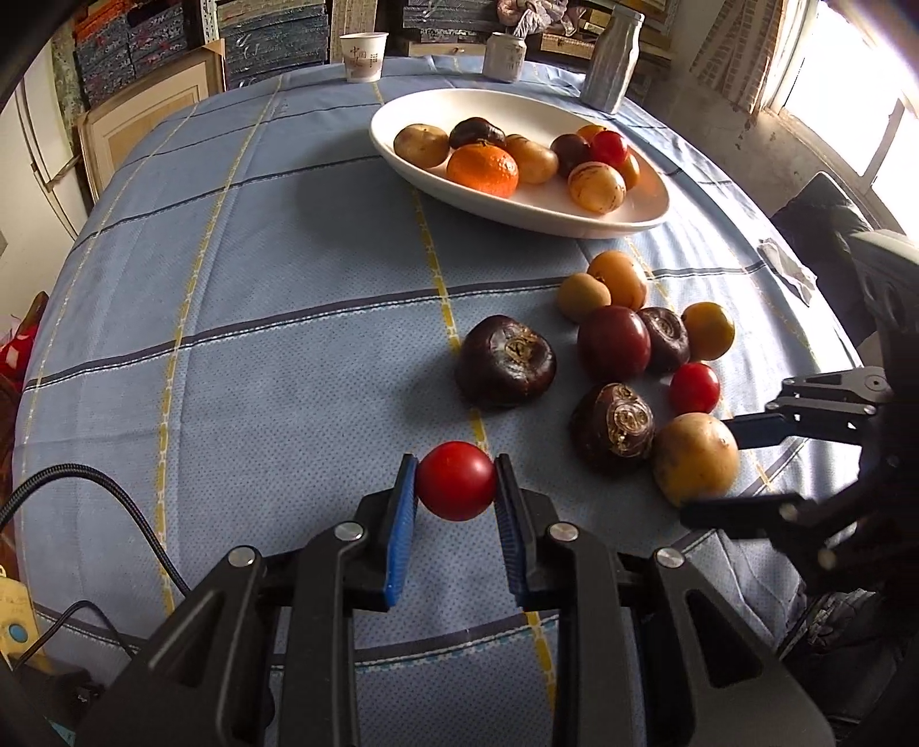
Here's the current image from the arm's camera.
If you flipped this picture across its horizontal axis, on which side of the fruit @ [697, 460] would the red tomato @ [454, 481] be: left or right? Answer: Left
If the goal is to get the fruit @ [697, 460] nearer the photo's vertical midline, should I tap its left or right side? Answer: Right
